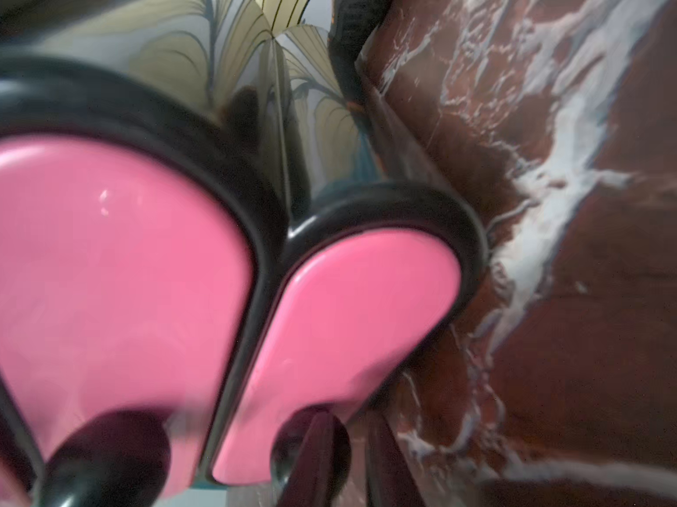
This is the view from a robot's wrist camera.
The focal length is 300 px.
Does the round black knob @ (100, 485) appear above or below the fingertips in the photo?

In the photo, the round black knob @ (100, 485) is below the fingertips.

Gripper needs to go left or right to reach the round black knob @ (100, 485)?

My answer: left.

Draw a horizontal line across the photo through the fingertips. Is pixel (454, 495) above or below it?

In the photo, pixel (454, 495) is below the fingertips.

